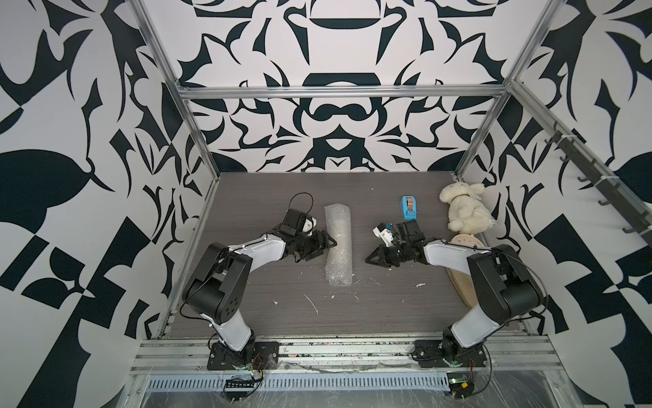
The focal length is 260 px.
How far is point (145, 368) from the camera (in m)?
0.736
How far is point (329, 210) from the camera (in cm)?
100.6
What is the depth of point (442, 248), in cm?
63.4
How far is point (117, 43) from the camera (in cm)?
68.5
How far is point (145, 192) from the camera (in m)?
0.803
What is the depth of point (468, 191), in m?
1.060
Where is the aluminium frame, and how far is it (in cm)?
(488, 372), 71.6 cm
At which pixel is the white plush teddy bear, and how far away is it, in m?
(468, 213), 0.956 m
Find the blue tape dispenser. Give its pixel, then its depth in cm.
(410, 210), 105.8 cm
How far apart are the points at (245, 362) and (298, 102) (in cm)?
87.0
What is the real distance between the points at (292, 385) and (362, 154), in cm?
91.0
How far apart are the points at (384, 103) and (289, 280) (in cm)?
75.7
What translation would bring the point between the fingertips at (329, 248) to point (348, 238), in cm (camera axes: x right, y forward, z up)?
6.7, 2.4, 3.3
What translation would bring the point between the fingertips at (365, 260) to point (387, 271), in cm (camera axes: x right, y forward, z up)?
8.3, 2.1, -4.2
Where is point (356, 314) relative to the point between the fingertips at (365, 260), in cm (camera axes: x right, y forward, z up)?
-4.2, -6.8, -15.8
